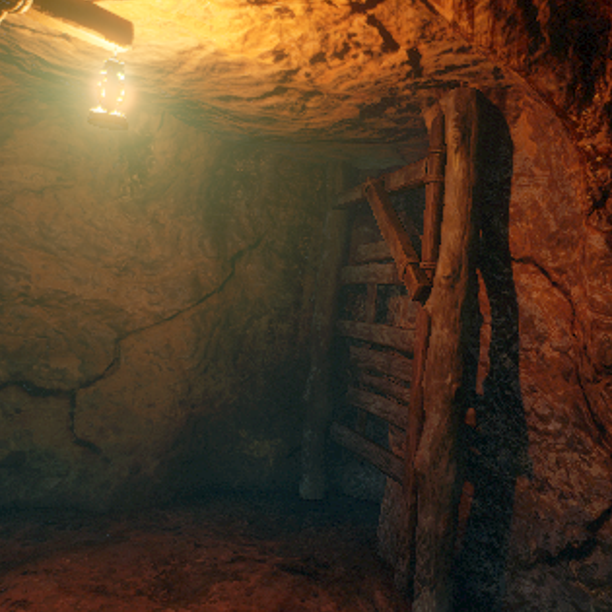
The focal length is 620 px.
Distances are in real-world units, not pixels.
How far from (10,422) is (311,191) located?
4590 millimetres

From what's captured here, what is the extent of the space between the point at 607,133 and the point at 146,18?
3.28 meters

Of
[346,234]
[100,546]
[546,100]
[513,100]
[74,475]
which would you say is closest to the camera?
[546,100]

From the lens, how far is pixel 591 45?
352 centimetres

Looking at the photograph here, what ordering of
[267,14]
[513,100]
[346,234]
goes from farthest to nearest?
[346,234], [513,100], [267,14]

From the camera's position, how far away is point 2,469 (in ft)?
26.1

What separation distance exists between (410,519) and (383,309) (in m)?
2.95

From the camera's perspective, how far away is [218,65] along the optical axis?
5.21m

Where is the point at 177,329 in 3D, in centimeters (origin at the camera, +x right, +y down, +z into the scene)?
(-151, 26, 813)

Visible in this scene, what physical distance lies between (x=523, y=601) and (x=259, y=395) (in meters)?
4.56

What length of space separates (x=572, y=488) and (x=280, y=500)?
445 centimetres

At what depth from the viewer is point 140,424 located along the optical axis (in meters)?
8.03

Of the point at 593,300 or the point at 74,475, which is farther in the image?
the point at 74,475

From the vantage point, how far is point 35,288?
778 cm

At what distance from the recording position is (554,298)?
190 inches

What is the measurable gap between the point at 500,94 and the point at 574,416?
111 inches

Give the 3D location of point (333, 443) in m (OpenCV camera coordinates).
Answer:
(0.45, 1.92, 8.97)

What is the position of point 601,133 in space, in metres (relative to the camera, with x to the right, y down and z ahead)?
(1.92, -1.12, 3.71)

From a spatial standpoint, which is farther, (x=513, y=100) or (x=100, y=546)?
(x=100, y=546)

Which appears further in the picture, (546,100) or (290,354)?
(290,354)

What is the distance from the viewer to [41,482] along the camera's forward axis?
7959mm

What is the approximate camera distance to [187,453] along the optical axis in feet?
26.9

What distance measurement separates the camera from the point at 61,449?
26.2 feet
